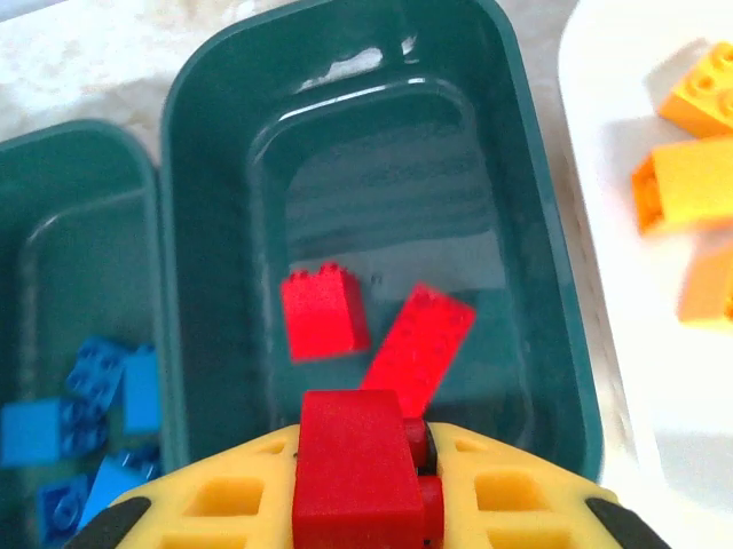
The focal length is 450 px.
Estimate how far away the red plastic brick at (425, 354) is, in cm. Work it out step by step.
Real size ≈ 3.2 cm
Edge pixels: (388, 334), (448, 367)
Apparent size = √((448 - 388)² + (367 - 334)²) = 68 px
Distance from the camera = focal length · real size / apparent size = 450 · 3.2 / 68 = 21.2 cm
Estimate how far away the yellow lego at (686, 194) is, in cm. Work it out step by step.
Real size ≈ 3.5 cm
Edge pixels: (679, 143), (691, 224)
Apparent size = √((691 - 679)² + (224 - 143)²) = 82 px
Distance from the camera = focal length · real size / apparent size = 450 · 3.5 / 82 = 19.2 cm
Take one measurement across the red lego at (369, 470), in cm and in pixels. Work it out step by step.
Real size ≈ 1.8 cm
Edge pixels: (297, 470), (415, 470)
Apparent size = 415 - 297 = 118 px
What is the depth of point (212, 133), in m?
0.24
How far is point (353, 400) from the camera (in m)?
0.09
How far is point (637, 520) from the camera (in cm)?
5.7
